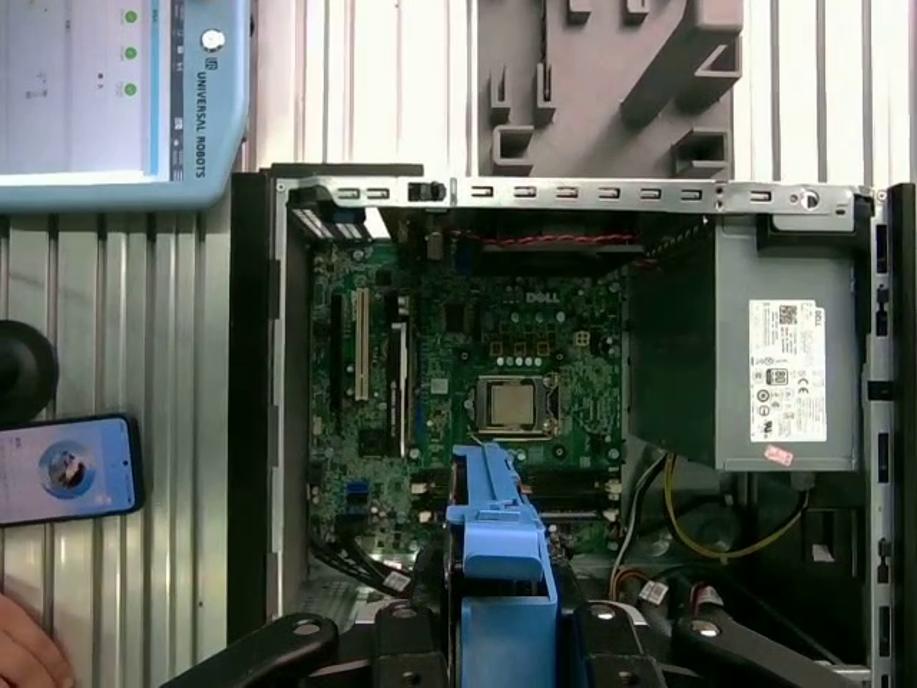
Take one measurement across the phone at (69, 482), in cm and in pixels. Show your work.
Actual size ≈ 7.6 cm
Endpoints: (63, 421), (73, 518)
Apparent size = √((73 - 63)² + (518 - 421)²) = 98 px
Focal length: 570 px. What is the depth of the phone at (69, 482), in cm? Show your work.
Distance from the camera = focal length × actual size / apparent size = 570 × 7.6 / 98 = 44.2 cm
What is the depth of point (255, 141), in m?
0.46
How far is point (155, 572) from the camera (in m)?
0.45
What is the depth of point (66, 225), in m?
0.46
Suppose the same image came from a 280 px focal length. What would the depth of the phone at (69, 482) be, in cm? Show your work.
Distance from the camera = focal length × actual size / apparent size = 280 × 7.6 / 98 = 21.7 cm
